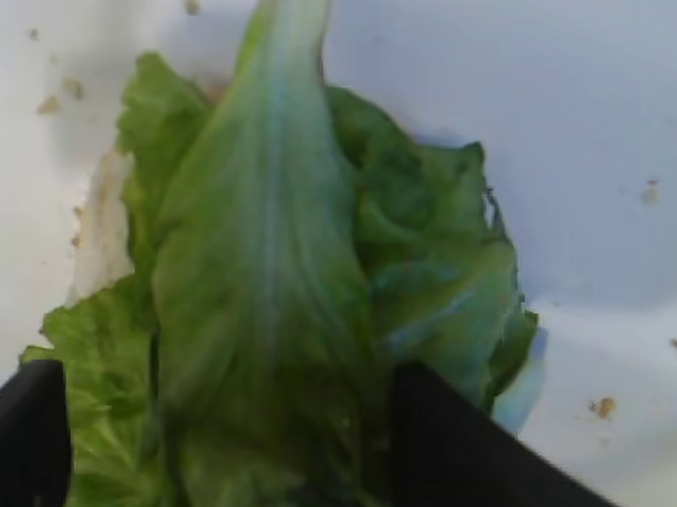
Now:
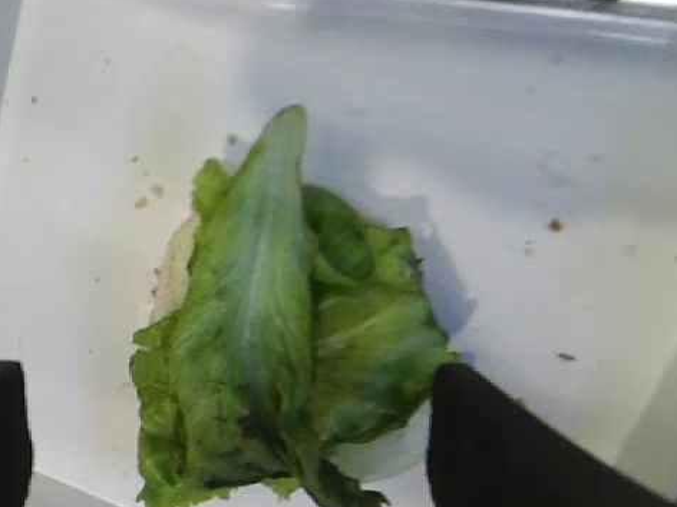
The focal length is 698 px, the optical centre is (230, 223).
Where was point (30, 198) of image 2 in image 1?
out of view
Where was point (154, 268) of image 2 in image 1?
[73, 207]
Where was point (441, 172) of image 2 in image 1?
[537, 64]
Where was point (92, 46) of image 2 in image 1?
out of view
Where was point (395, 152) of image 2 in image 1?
[466, 30]
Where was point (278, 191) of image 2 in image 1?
[289, 98]
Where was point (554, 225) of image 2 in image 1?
out of view
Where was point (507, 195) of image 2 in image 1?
[638, 103]
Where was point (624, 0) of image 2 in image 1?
out of view
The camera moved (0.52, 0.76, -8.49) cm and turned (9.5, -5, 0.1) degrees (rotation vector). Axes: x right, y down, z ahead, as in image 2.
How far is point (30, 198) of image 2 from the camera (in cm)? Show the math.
Same point in image 1: out of view, so can't triangulate
Depth: about 25.0 cm
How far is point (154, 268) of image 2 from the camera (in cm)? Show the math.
Same point in image 1: (73, 207)
Lens distortion: small
Without the rotation = (73, 207) rotated by (-9.5, 5, -0.1) degrees = (135, 323)
Shift in y = 323 - 268 = 55 px
Pixels from centre = 323 - 223 = 100 px
Depth = (focal length * move down - pixels from centre * move ahead) / shift = (698 * 0.76 - 100 * (-8.49)) / 55 = (530.48 - (-849)) / 55 = 1379.48 / 55 = 25.1 cm
